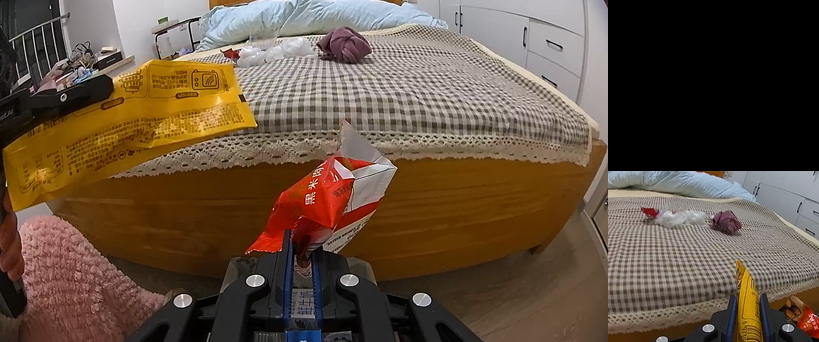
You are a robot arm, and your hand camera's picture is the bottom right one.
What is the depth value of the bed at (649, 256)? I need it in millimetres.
Roughly 289 millimetres from the viewpoint.
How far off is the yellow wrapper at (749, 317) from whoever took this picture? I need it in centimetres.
9.3 centimetres or so.
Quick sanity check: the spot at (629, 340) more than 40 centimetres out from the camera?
No
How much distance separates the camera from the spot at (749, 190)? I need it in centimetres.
The spot at (749, 190) sits about 216.7 centimetres away.
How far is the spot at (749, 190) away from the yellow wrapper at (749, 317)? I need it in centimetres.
It's about 238.1 centimetres.
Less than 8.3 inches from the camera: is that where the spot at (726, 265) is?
No
